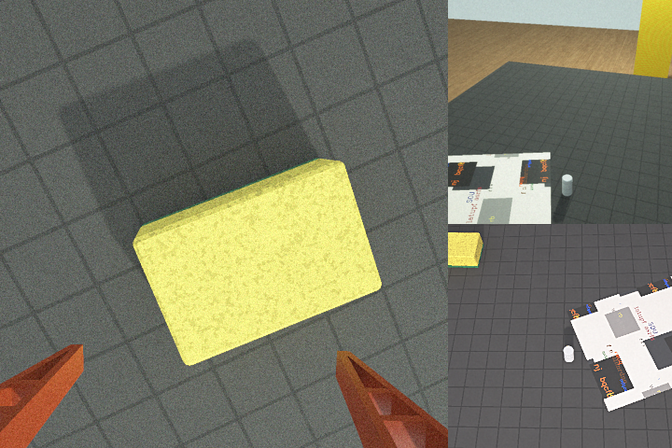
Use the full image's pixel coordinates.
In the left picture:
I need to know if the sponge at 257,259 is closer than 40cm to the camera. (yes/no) yes
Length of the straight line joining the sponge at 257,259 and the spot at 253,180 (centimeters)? ~5.0cm
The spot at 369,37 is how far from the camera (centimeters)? ~23.1cm
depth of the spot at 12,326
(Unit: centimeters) ~24.2cm
